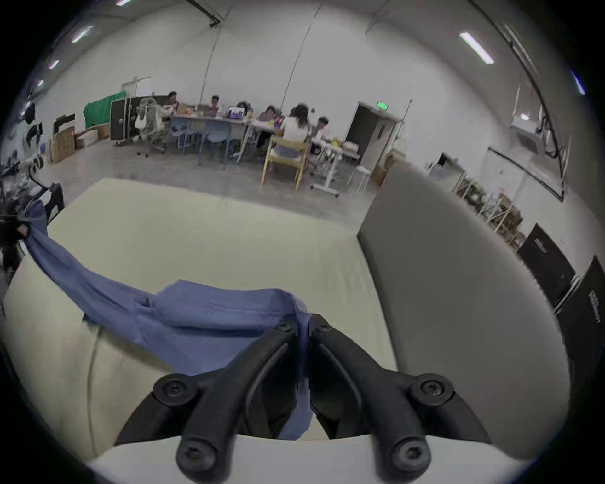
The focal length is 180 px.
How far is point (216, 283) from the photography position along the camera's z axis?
0.55 meters

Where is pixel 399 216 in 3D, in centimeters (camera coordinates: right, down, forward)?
(41.4, -11.3, 69.2)

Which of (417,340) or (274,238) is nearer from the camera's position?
(417,340)

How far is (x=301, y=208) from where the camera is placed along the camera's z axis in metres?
2.18

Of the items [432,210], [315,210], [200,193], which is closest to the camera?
[432,210]

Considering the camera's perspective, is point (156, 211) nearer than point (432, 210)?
No

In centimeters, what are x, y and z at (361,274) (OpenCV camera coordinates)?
(27.6, 14.8, 79.4)

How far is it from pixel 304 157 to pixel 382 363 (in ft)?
8.07

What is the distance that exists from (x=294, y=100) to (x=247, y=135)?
2679 millimetres

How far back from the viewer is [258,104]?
404.3 cm

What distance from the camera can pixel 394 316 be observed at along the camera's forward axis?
57.7cm

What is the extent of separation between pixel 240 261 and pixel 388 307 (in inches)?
23.74

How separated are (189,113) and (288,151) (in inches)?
99.22

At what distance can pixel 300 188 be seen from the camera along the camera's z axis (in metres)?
2.70

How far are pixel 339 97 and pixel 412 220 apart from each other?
17.450 feet

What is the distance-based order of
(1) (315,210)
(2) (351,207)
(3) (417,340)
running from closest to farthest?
(3) (417,340)
(1) (315,210)
(2) (351,207)

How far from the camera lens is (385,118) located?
4.71 meters

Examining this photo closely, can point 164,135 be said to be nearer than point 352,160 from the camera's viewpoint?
Yes

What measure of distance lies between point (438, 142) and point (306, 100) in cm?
482.5

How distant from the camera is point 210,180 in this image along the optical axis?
210.2cm

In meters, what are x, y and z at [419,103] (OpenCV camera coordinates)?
(3.774, -4.480, 3.793)

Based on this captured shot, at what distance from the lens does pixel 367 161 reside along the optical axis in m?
5.77

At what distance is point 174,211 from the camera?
2.446 feet
